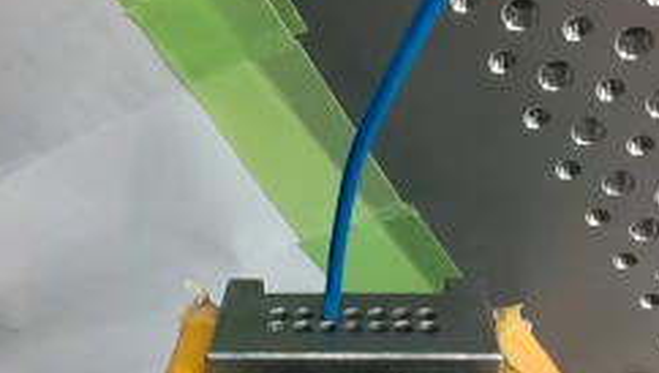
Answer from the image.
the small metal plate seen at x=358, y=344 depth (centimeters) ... 11.2
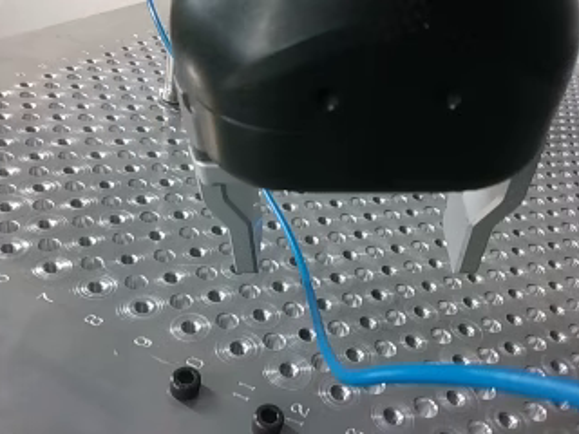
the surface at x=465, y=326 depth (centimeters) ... 23.6
